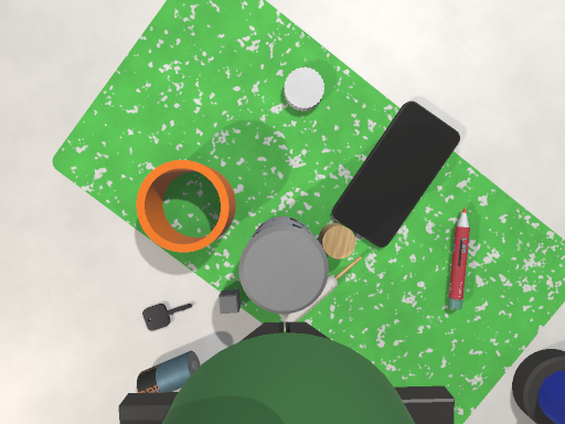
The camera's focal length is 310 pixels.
Distance of the cylinder seen at (x=337, y=241) from the lens?
(a) 0.106 metres
(b) 0.186 metres
(c) 0.327 metres
(d) 0.060 metres
=> c
Compute the norm of the vector from the spot at pixel (x=257, y=119) to the cube seen at (x=230, y=301).
(a) 0.207 metres
(b) 0.409 metres
(c) 0.053 metres
(d) 0.104 metres
=> a
The phone seen at (x=396, y=173) vs the can seen at (x=283, y=266): is the first one nearer the camera?
(a) Yes
(b) No
=> b
How far away does the key seen at (x=160, y=315) sit from the point where this was shot?
(a) 0.360 metres
(b) 0.559 metres
(c) 0.869 metres
=> a
Compute the depth of the spot at pixel (x=257, y=119) in camera coordinates.
(a) 0.655 metres
(b) 0.351 metres
=> b
how far the screwdriver seen at (x=329, y=288) from the cylinder seen at (x=337, y=241)
(a) 0.032 metres
(b) 0.017 metres
(c) 0.059 metres
=> c
Is the gap between the camera and the cap seen at (x=304, y=88) smaller than 0.2 metres?
(a) Yes
(b) No
=> b
Next, the distance between the can seen at (x=283, y=266) and the spot at pixel (x=29, y=240).
(a) 0.087 metres
(b) 0.313 metres
(c) 0.591 metres
(d) 0.165 metres
=> b
